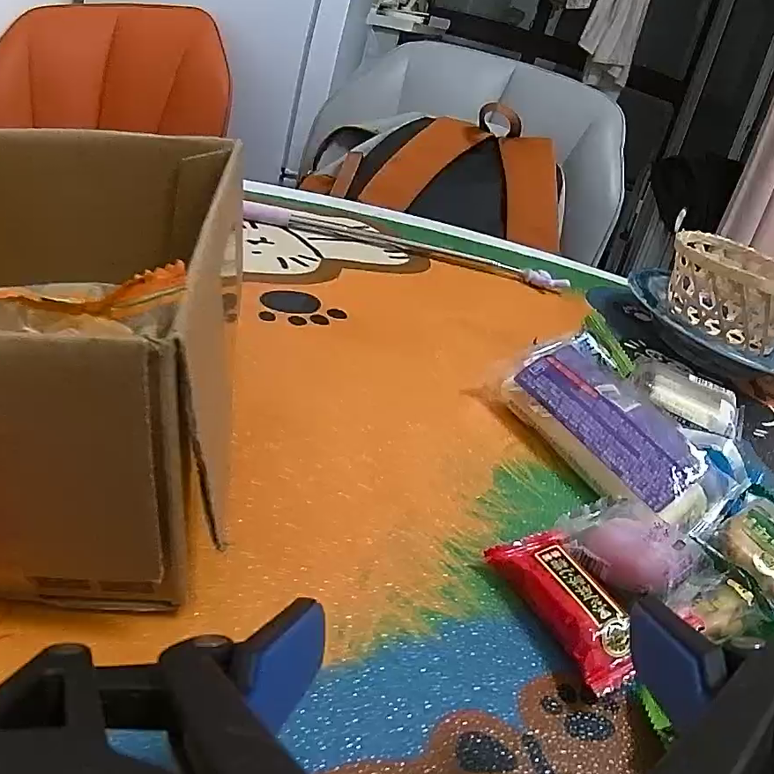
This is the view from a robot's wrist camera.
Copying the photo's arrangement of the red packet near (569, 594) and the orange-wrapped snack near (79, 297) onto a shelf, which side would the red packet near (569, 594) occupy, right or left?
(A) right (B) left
A

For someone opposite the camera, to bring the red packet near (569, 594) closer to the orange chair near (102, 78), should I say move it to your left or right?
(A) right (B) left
A

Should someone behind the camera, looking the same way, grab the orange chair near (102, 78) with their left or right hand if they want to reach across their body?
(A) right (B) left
A

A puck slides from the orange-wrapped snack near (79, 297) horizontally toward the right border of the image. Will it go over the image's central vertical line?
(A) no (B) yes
B

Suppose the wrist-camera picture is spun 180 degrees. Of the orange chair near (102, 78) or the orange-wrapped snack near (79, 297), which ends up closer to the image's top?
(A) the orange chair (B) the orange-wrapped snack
B

